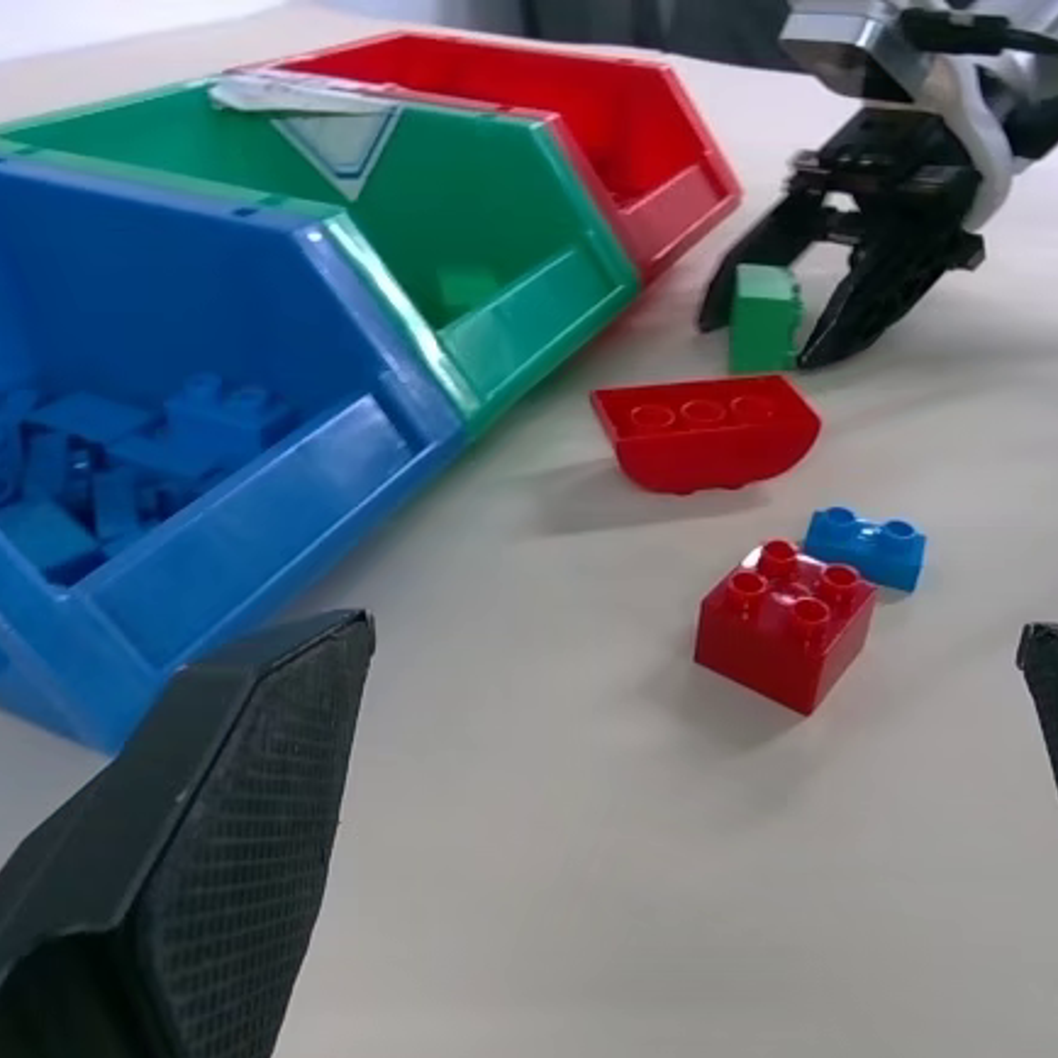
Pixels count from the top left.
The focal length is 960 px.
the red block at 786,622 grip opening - 0.036 meters.
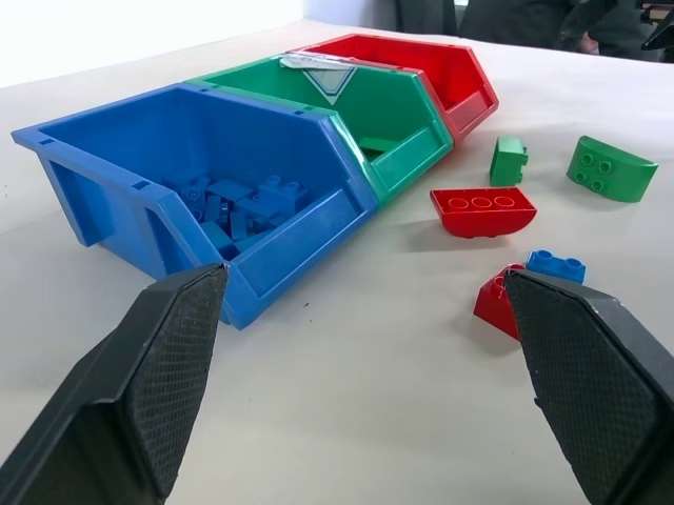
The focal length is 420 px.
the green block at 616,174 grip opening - 0.037 meters.
